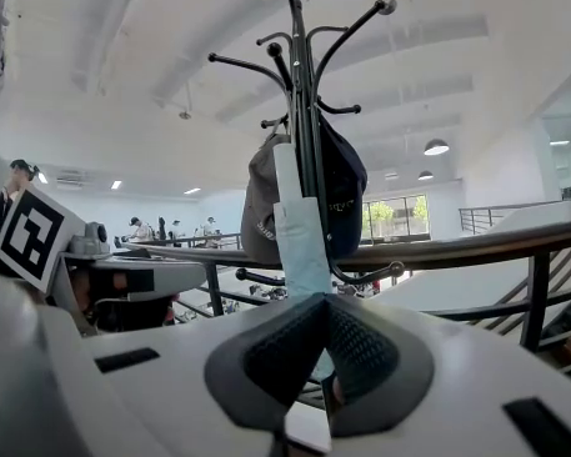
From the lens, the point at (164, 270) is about 0.15 meters away.
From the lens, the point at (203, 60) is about 2.10 meters away.
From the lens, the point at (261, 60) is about 2.21 meters away.
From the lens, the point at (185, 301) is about 1.32 meters away.
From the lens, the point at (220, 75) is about 2.45 meters away.
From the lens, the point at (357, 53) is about 2.00 meters away.
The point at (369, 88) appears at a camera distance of 2.64 meters.
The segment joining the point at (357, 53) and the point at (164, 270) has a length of 3.44 meters.
